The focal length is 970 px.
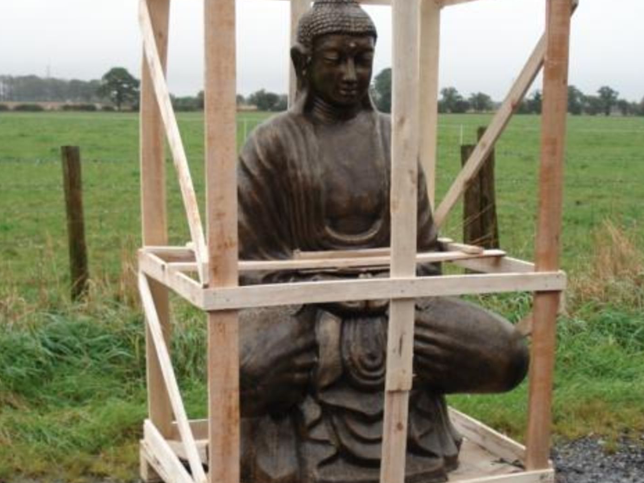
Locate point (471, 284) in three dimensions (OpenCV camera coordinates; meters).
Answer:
(0.56, 0.16, 3.66)

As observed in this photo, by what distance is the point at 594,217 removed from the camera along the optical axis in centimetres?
1314

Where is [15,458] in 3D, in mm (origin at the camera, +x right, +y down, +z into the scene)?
(-1478, 1044, 4583)

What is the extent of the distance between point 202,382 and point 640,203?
11.0 m

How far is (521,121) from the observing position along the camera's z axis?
42133 mm

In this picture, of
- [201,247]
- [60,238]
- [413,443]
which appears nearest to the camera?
[201,247]

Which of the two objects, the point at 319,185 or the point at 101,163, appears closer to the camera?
the point at 319,185

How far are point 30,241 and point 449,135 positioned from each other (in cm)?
1948

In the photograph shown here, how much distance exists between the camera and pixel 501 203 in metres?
13.9

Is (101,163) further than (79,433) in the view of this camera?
Yes

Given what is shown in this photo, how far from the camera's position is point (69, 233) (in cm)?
654

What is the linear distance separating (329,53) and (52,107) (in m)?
46.4

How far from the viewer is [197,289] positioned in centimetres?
336

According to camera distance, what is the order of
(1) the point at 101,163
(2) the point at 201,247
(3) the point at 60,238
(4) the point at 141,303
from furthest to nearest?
(1) the point at 101,163 → (3) the point at 60,238 → (4) the point at 141,303 → (2) the point at 201,247

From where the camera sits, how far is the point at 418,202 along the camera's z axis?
4260mm

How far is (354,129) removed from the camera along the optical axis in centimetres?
423

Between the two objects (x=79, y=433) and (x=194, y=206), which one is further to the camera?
(x=79, y=433)

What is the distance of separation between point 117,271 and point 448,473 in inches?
169

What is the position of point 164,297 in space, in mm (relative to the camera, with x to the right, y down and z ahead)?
(-727, 259, 4441)

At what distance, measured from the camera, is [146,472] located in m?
4.52

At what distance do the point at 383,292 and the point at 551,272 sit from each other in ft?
2.53

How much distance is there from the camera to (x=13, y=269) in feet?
27.9

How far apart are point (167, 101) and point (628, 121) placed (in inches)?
1848
